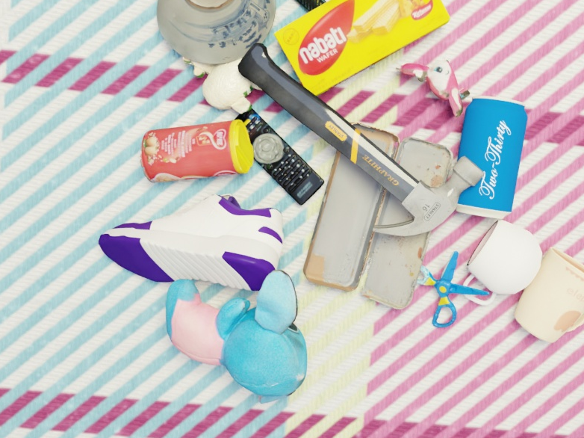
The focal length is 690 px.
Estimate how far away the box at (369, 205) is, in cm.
87.9
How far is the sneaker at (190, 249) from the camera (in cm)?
85.4
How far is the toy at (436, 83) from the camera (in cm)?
86.5
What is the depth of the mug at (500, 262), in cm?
88.4
